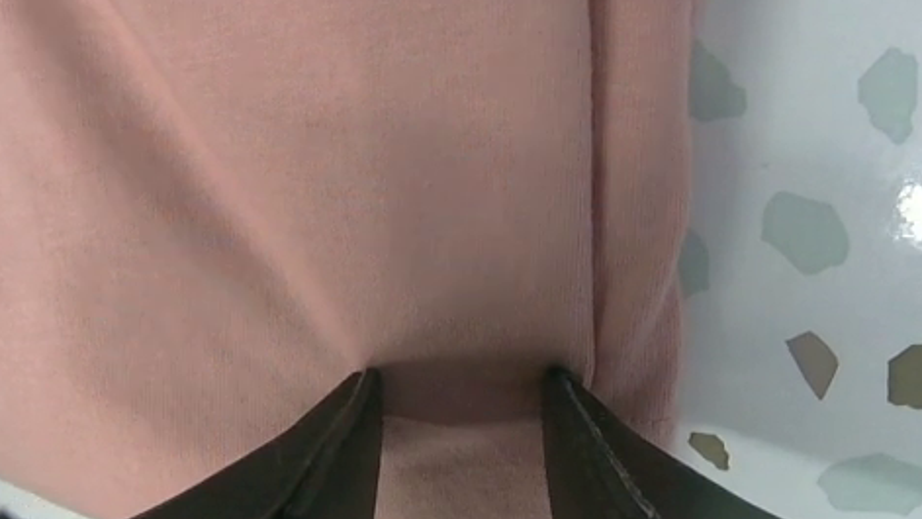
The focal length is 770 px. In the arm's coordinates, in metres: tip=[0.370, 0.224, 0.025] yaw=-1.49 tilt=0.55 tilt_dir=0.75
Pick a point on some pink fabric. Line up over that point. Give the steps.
Pink fabric: pixel (267, 104)
Spot straight below the gripper: (461, 390)
Error right in the picture ≈ -0.039 m
Error up in the picture ≈ 0.051 m
Picture right, in the arm's axes = (cos(yaw), sin(yaw)) = (cos(-1.49), sin(-1.49)) = (0.081, -0.997)
Picture up, in the arm's axes = (-sin(yaw), cos(yaw)) = (0.997, 0.081)
Move = error right × picture right + error up × picture up = -0.039 × (0.081, -0.997) + 0.051 × (0.997, 0.081) = (0.048, 0.043) m
Goal = tip + move = (0.370, 0.224) + (0.048, 0.043) = (0.418, 0.267) m
Length of the move = √(0.048² + 0.043²) = 0.064 m
Lined up already (within 0.02 m)? 0.064 ≥ 0.02, so no
